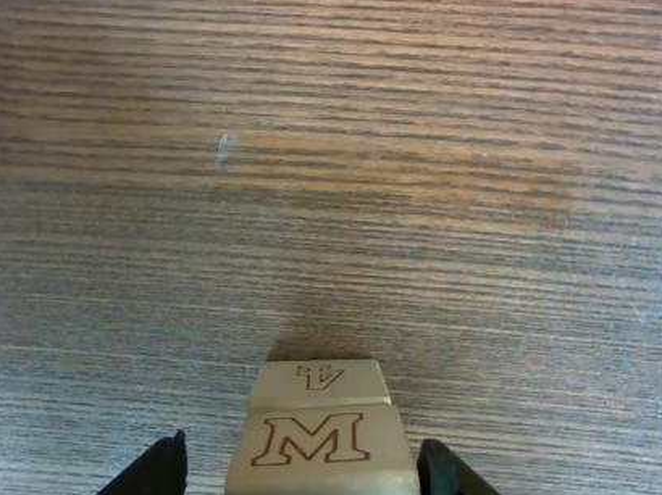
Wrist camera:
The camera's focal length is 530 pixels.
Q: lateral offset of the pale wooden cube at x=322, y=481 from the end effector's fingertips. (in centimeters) right by 0.3 cm
